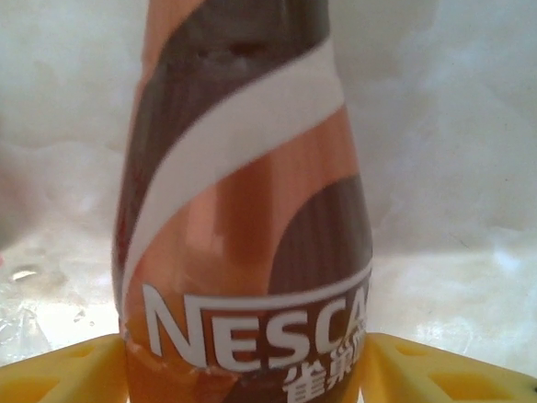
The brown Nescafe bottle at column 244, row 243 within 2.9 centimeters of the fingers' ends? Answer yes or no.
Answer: No
